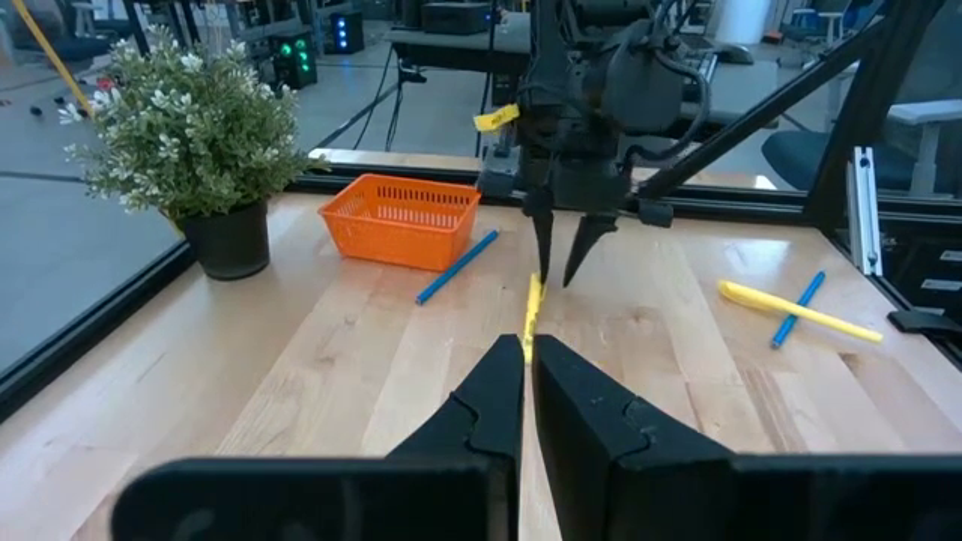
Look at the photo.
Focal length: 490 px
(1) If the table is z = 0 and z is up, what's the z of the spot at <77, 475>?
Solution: Approximately 0.0cm
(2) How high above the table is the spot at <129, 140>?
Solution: Approximately 15.5cm
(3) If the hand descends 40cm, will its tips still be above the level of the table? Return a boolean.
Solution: False
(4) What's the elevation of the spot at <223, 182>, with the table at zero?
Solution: Approximately 12.7cm
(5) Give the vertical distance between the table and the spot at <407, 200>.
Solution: Approximately 2.9cm
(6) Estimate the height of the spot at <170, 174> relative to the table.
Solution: Approximately 13.4cm
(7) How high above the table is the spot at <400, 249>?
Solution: Approximately 2.1cm
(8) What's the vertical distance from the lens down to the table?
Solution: Approximately 28.0cm
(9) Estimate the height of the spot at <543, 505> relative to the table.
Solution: Approximately 0.0cm
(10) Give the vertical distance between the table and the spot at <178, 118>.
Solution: Approximately 17.3cm
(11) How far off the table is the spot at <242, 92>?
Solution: Approximately 18.4cm
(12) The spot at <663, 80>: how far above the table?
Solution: Approximately 20.9cm
